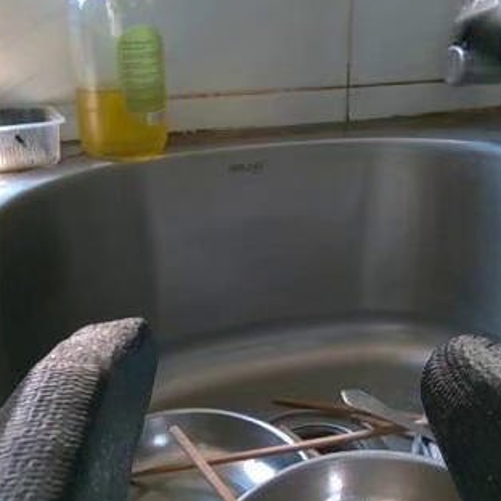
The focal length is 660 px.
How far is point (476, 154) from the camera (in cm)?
55.3
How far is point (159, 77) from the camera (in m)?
0.504
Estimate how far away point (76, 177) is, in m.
0.486
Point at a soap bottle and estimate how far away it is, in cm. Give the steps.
Pixel: (116, 36)
Endpoints: (73, 49), (161, 41)
Size in the image = √((161 − 73)² + (49 − 41)²) = 88 px
Physical size ≈ 6.6 cm
Distance = focal length × physical size ÷ size in the image = 660 × 6.6 ÷ 88 = 49.5 cm
